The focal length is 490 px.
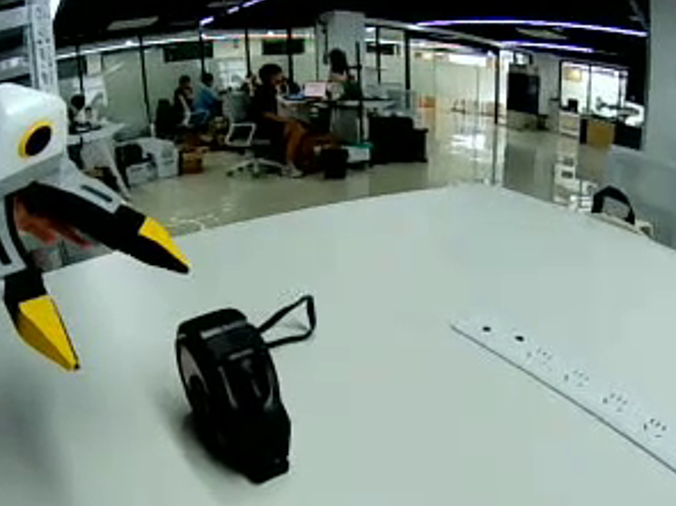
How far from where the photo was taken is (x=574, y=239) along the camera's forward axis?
0.750 m

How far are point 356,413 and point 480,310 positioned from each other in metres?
0.217

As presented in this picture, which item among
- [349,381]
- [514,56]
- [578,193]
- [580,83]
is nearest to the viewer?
[349,381]

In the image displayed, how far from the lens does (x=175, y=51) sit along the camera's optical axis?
222.84 inches

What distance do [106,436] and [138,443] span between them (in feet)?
0.094

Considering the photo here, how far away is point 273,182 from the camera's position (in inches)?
174.90

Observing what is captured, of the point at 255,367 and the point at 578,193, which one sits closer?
the point at 255,367

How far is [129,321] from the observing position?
466mm

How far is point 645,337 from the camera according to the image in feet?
1.461

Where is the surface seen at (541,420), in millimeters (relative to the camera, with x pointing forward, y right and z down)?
(324, 156, 117)

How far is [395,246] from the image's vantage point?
0.668 meters

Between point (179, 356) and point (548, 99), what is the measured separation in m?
6.518

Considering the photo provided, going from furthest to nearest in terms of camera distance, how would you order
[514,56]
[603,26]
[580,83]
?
[514,56] > [580,83] > [603,26]

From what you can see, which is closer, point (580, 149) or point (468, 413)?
point (468, 413)

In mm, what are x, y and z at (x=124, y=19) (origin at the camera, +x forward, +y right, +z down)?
(5317, -2569, -3171)

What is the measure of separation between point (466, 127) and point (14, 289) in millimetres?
6162

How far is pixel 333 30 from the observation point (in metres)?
5.889

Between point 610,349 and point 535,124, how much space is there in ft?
19.813

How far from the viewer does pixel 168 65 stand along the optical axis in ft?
18.562

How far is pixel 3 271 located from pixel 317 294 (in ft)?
1.084

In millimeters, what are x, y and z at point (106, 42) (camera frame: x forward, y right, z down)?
(5347, -2820, -2889)

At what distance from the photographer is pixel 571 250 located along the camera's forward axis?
69.3cm
